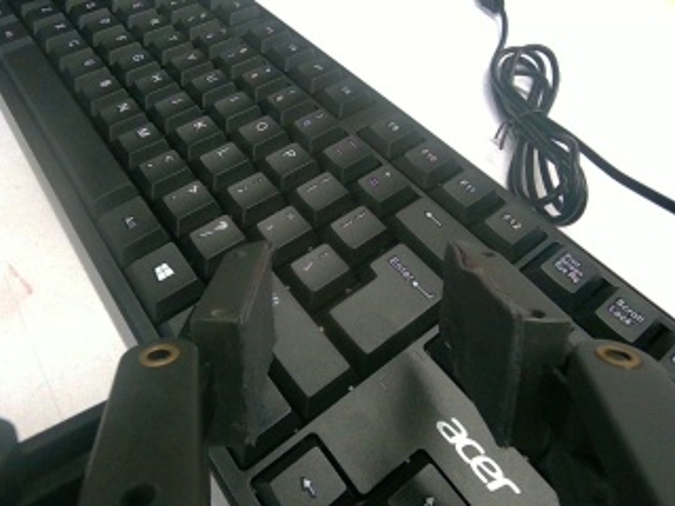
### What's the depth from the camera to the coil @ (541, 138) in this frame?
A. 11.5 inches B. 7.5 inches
B.

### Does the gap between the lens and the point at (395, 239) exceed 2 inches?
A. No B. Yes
B.

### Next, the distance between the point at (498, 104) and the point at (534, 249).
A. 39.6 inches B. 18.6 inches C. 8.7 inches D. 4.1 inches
D.

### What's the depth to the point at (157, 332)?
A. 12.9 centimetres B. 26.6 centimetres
A.

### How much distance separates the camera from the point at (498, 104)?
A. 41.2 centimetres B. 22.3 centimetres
B.

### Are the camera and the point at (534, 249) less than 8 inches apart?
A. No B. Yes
B.

